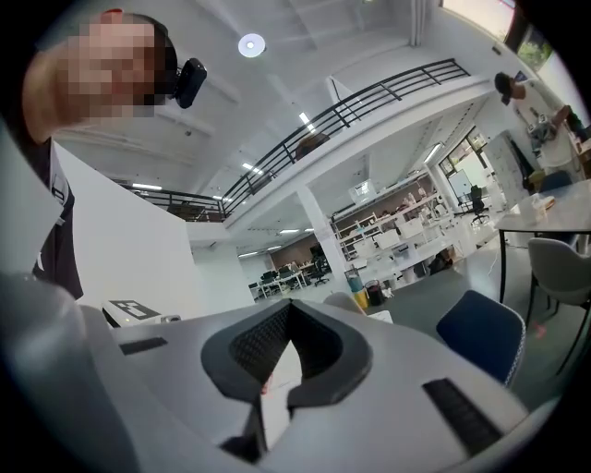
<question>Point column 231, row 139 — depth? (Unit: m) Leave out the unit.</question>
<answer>3.69</answer>
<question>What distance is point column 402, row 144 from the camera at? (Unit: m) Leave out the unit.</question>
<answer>2.36</answer>
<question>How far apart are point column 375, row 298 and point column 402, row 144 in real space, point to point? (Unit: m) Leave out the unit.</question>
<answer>3.27</answer>
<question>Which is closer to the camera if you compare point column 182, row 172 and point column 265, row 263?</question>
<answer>point column 182, row 172</answer>
